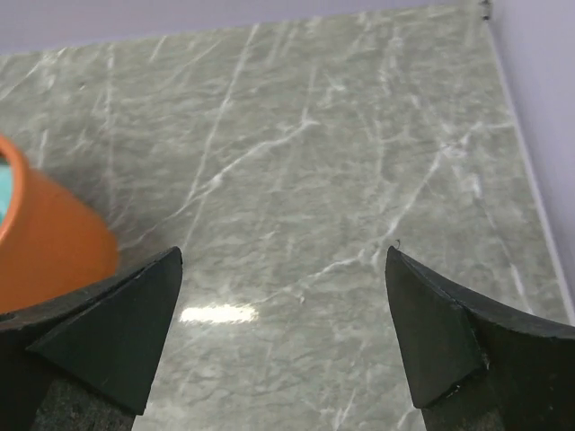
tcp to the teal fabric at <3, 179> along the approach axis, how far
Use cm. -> Approximately 17.6 centimetres.
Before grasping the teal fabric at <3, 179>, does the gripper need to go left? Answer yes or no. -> Yes
